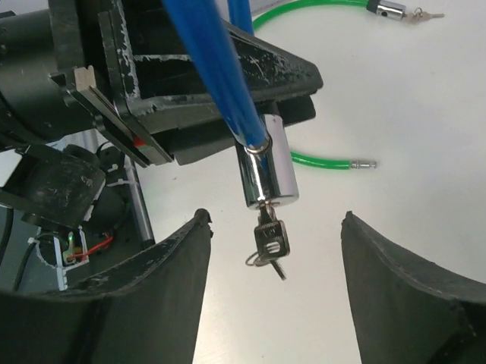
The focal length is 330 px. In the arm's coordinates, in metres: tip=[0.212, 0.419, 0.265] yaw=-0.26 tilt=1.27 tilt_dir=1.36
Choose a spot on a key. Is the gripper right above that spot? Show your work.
Key: pixel (269, 239)
Where the gripper would land: (277, 219)
Gap right in the image ≈ -0.002 m
Gap up in the image ≈ -0.011 m
Image right, in the arm's axes = (cos(yaw), sin(yaw)) = (cos(-0.26), sin(-0.26)) = (0.966, -0.257)
Image up, in the arm's axes = (-sin(yaw), cos(yaw)) = (0.257, 0.966)
Move = gap right × image right + gap up × image up = -0.002 × (0.966, -0.257) + (-0.011) × (0.257, 0.966) = (-0.005, -0.010) m
New position = tip + move = (0.212, 0.419) + (-0.005, -0.010) = (0.207, 0.409) m
Length of the move = √((-0.005)² + (-0.010)²) = 0.011 m
Lined up (within 0.02 m)? 0.011 < 0.02, so yes
